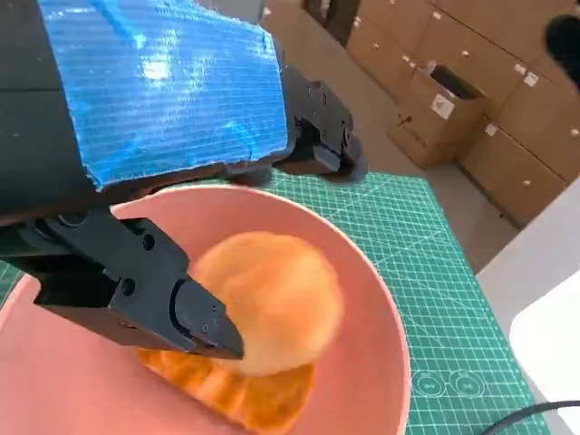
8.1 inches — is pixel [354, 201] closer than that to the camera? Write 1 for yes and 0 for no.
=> 0
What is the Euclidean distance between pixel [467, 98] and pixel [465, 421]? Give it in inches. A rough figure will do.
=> ~64 inches
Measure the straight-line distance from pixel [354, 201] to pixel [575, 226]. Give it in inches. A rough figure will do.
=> ~25 inches
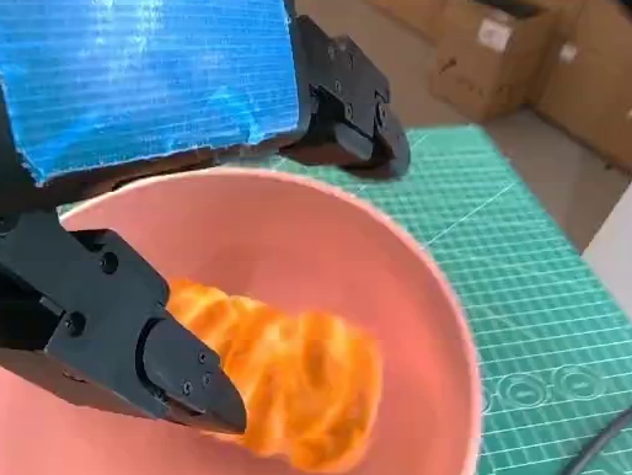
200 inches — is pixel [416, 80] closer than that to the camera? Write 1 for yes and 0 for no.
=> 1
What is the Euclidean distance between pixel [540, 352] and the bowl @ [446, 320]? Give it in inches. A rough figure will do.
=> ~5 inches
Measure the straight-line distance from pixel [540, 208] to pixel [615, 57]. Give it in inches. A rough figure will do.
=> ~56 inches
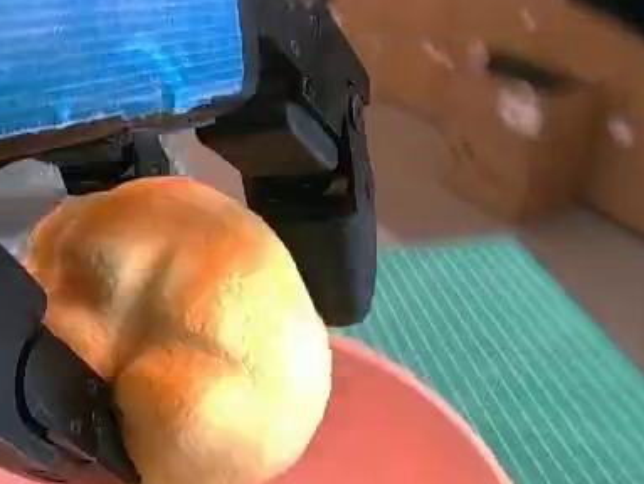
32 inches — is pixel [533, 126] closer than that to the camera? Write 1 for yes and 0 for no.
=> 0
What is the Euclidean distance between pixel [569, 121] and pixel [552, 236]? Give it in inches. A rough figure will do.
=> ~12 inches
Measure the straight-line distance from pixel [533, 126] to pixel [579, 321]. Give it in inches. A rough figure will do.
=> ~54 inches
